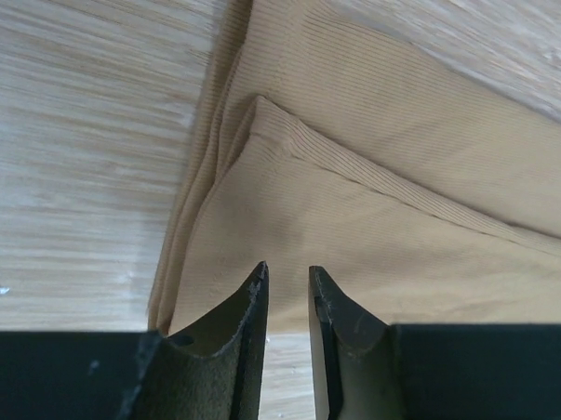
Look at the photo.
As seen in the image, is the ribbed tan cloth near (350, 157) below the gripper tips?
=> No.
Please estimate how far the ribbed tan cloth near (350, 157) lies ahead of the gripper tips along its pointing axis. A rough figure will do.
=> Roughly 0.05 meters.
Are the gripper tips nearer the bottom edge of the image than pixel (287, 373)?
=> No.
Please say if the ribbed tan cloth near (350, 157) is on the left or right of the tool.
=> Right.
